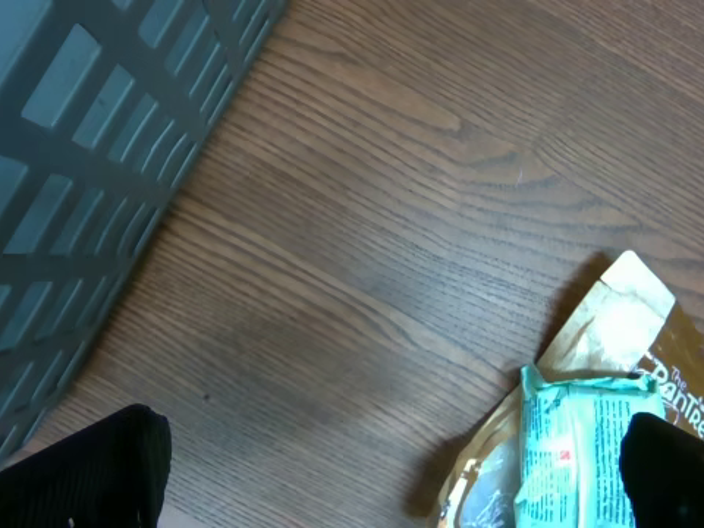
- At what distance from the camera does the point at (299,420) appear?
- about 28.4 centimeters
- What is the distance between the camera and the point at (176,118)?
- about 21.7 centimeters
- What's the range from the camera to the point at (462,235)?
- about 28.7 centimeters
